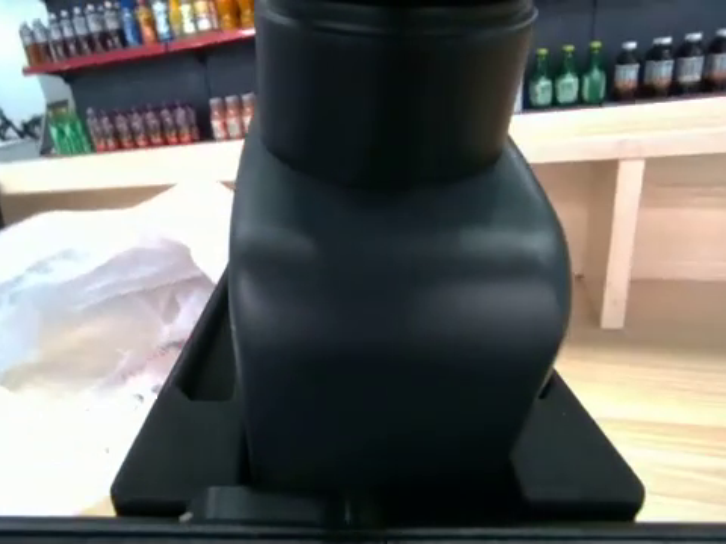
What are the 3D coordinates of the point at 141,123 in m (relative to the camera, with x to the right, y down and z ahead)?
(-0.966, -0.649, 2.055)

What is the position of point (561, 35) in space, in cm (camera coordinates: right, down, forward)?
(70.4, -84.9, 184.4)

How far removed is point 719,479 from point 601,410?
7.9 centimetres

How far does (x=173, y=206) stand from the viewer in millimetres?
446

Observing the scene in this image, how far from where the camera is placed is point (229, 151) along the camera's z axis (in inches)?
22.23

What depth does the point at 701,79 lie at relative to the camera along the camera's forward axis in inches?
65.47

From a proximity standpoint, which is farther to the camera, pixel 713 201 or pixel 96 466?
pixel 713 201

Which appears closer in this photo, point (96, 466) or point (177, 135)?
point (96, 466)

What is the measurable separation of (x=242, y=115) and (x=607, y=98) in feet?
4.413

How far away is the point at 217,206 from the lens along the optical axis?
45.1cm

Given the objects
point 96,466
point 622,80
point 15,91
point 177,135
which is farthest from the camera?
point 15,91

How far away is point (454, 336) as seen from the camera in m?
0.057

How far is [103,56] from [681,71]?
2162 mm

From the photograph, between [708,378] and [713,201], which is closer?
[708,378]

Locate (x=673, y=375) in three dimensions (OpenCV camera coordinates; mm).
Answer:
(248, 83, 424)

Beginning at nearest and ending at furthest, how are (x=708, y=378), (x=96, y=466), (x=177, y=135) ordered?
(x=96, y=466) < (x=708, y=378) < (x=177, y=135)

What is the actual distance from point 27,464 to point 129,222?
0.226 metres

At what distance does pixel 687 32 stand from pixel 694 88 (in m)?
0.237

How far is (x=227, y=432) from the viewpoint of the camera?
73 millimetres

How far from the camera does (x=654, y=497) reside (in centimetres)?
32.7

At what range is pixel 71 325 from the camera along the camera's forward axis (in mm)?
541

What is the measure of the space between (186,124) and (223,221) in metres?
1.820

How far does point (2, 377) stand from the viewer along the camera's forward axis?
1.500ft
